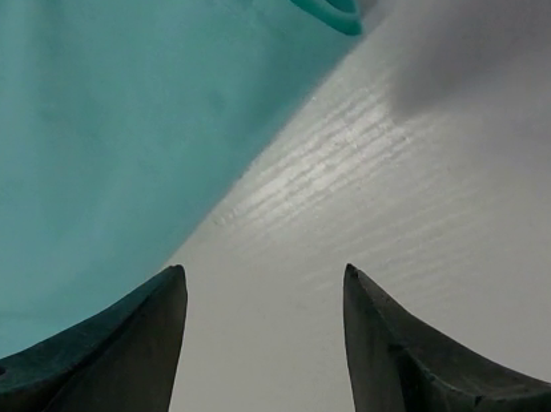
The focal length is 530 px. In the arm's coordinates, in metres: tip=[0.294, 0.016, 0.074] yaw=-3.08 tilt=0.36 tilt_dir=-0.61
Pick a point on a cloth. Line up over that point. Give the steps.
Cloth: pixel (71, 69)
Spot straight below the gripper: (317, 165)
Gap right in the picture ≈ -0.097 m
Gap up in the picture ≈ 0.029 m
Picture right, in the arm's axes = (cos(yaw), sin(yaw)) = (cos(-3.08), sin(-3.08)) = (-0.998, -0.062)
Picture up, in the arm's axes = (-sin(yaw), cos(yaw)) = (0.062, -0.998)
Move = gap right · picture right + gap up · picture up = -0.097 · (-0.998, -0.062) + 0.029 · (0.062, -0.998) = (0.099, -0.023) m
New position = tip + move = (0.294, 0.016) + (0.099, -0.023) = (0.393, -0.007) m
Length of the move = √(0.099² + (-0.023)²) = 0.102 m
Lined up to begin with (within 0.02 m)? 0.102 ≥ 0.02, so no
